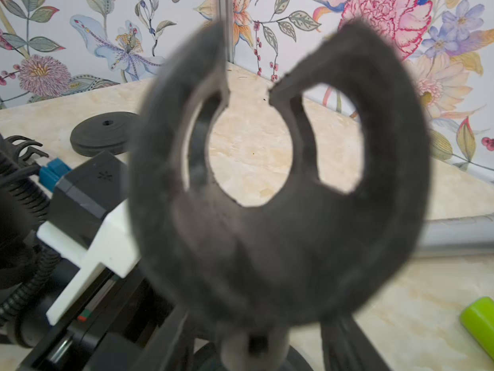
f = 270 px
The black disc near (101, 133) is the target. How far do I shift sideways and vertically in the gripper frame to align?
Left by 9.7 in; down by 2.4 in

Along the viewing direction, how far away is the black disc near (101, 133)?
16.3 in

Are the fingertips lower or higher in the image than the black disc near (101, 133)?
Lower

